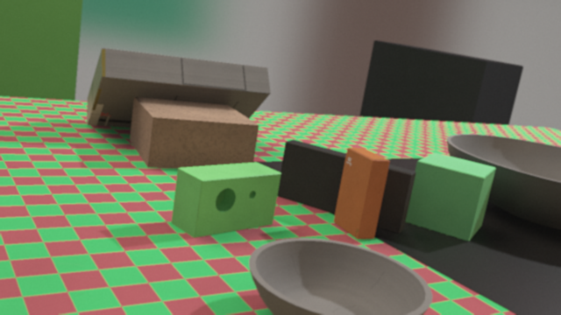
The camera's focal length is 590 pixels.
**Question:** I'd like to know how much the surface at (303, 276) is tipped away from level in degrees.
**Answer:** 47

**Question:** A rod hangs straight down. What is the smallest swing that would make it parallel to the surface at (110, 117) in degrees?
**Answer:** 52

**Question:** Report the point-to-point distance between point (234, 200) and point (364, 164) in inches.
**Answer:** 3

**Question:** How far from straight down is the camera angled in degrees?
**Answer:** 77

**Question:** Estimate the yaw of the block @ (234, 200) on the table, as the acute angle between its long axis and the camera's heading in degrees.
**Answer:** 45

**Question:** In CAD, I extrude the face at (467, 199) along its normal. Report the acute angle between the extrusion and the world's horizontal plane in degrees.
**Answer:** 0

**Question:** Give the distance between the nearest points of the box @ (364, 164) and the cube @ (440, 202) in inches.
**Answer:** 2

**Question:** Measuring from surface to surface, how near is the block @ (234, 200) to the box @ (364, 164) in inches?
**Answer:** 2

